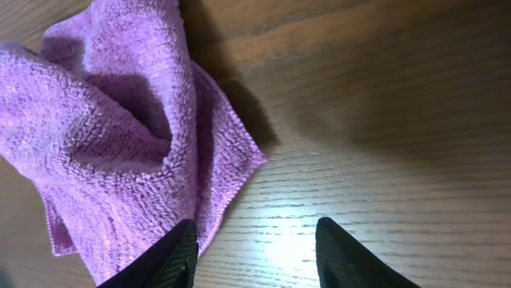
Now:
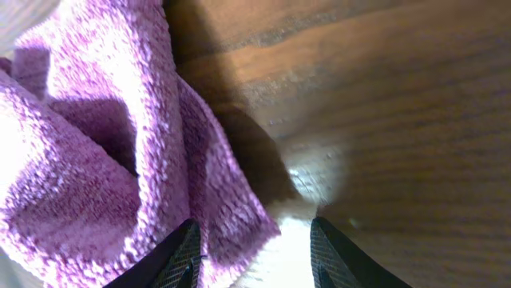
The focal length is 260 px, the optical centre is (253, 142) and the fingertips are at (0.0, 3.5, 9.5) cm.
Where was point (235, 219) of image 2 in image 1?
[236, 150]
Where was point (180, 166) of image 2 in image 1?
[195, 119]
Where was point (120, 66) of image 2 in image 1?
[147, 48]
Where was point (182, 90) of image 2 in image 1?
[192, 68]
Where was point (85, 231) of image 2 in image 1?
[126, 164]
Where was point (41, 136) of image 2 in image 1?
[85, 99]
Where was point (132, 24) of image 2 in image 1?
[162, 17]
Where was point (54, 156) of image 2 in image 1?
[98, 112]
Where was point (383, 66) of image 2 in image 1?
[328, 47]
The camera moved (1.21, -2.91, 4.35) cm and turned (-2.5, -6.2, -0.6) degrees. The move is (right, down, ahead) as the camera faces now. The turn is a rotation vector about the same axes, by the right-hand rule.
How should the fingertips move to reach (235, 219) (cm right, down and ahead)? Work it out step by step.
Same point in image 1: (236, 150)
Lens distortion: small
Corrected for the turn = (236, 150) rotated by (2.5, 6.2, 0.6) degrees = (264, 139)
Shift in y = 139 - 219 = -80 px
Pixels from centre = 139 - 142 = -3 px
Depth = (focal length × move down - pixels from centre × move ahead) / shift = (260 × (-2.91) - (-3) × 4.35) / (-80) = (-756.6 - (-13.05)) / (-80) = -743.55 / (-80) = 9.3 cm
Right of the camera = (x - centre x) × depth / focal length = (235 - 253) × 9.3 / 260 = -0.6 cm
Down from the camera = (y - centre y) × depth / focal length = (219 - 142) × 9.3 / 260 = 2.8 cm
Offset = (right, down, depth) - fingertips = (-0.6, 2.8, 9.3) - (0.0, 3.5, 9.5) = (-0.6, -0.7, -0.2) cm
Between the fingers? yes
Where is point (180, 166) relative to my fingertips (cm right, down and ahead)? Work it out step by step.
Same point in image 1: (195, 119)
Lens distortion: small
Corrected for the turn = (195, 119) rotated by (2.5, 6.2, 0.6) degrees = (224, 108)
Shift in y = 108 - 166 = -58 px
Pixels from centre = 108 - 142 = -34 px
Depth = (focal length × move down - pixels from centre × move ahead) / shift = (260 × (-2.91) - (-34) × 4.35) / (-58) = (-756.6 - (-147.9)) / (-58) = -608.7 / (-58) = 10.5 cm
Right of the camera = (x - centre x) × depth / focal length = (180 - 253) × 10.5 / 260 = -2.9 cm
Down from the camera = (y - centre y) × depth / focal length = (166 - 142) × 10.5 / 260 = 1.0 cm
Offset = (right, down, depth) - fingertips = (-2.9, 1.0, 10.5) - (0.0, 3.5, 9.5) = (-2.9, -2.5, 1.0) cm
Between the fingers? no
